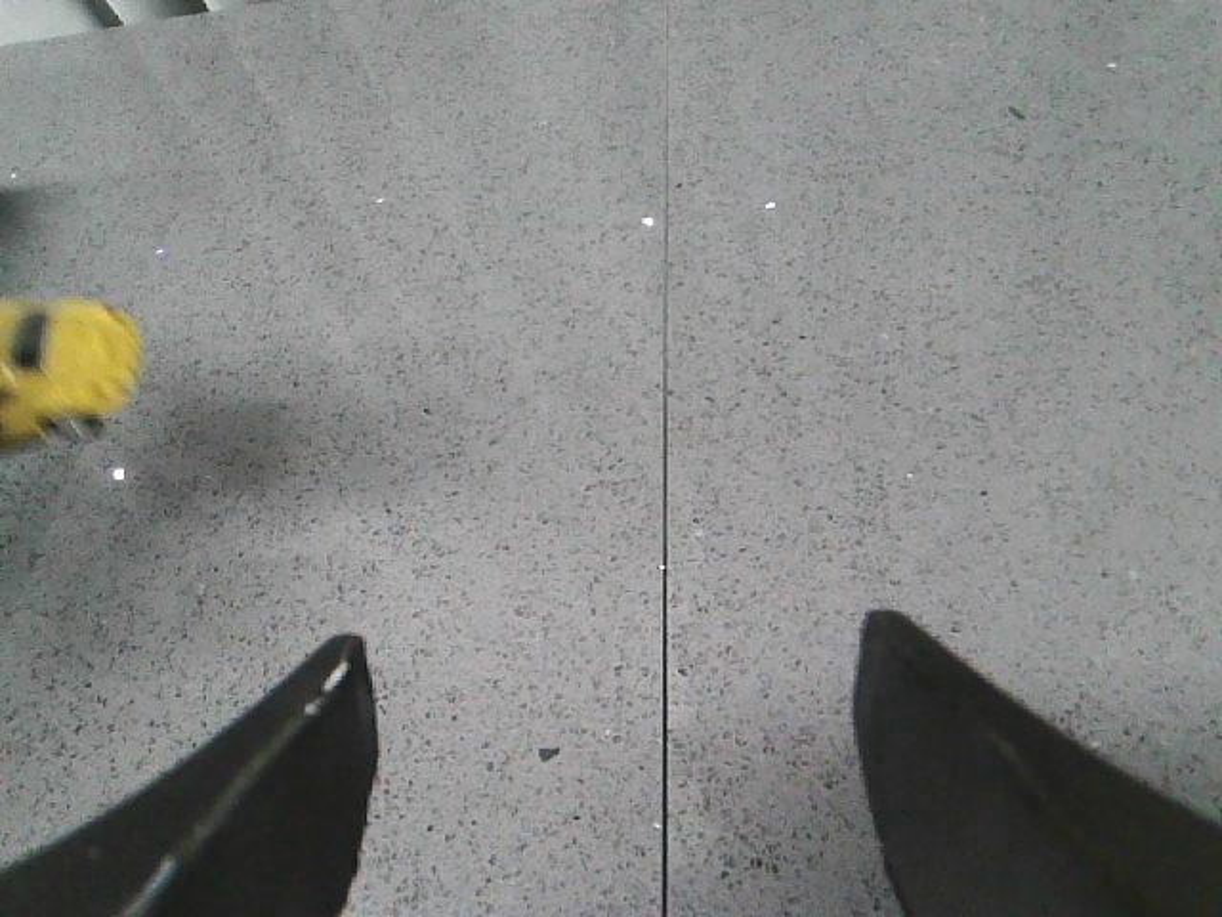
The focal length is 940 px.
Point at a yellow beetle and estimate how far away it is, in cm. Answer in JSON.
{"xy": [69, 352], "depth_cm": 31.6}
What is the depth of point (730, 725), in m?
0.329
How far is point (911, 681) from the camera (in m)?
0.096
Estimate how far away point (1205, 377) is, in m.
0.363
